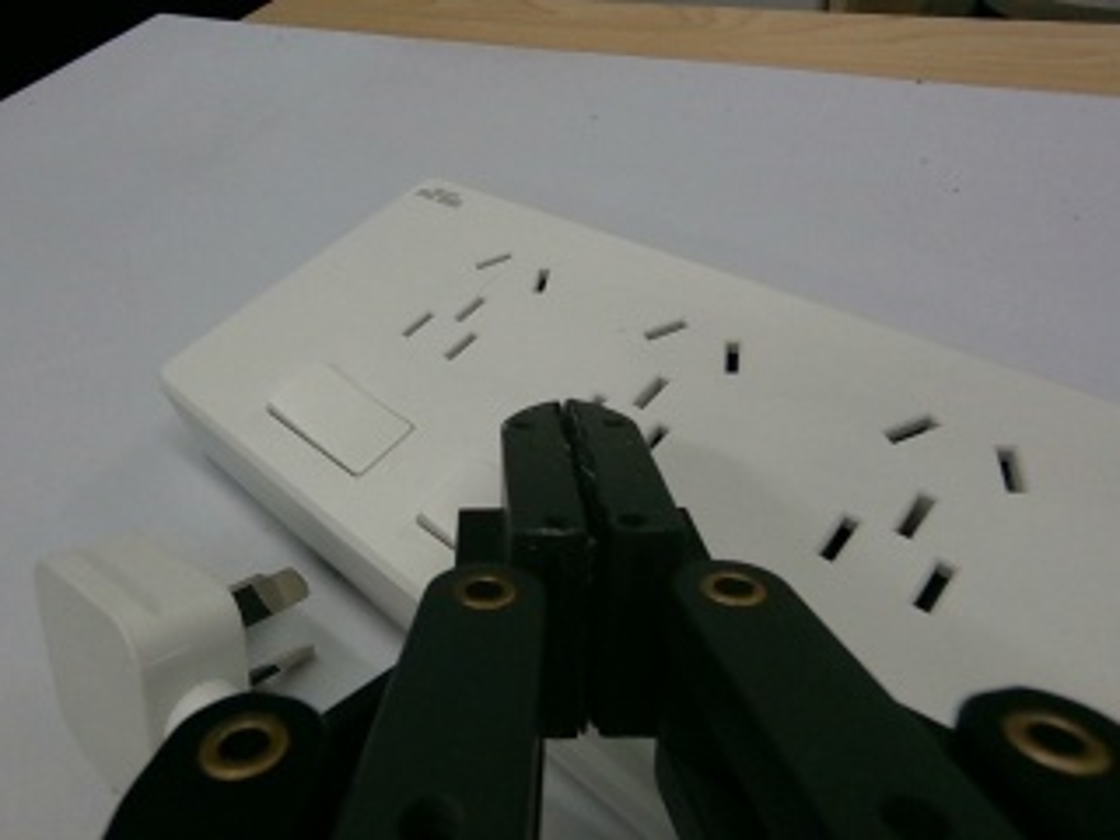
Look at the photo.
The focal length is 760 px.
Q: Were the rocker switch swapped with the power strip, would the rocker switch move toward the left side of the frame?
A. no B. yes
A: A.
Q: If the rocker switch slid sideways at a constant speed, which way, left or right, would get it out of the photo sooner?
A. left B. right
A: A.
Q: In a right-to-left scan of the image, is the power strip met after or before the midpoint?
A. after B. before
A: B.
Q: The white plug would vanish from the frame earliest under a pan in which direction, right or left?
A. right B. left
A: A.
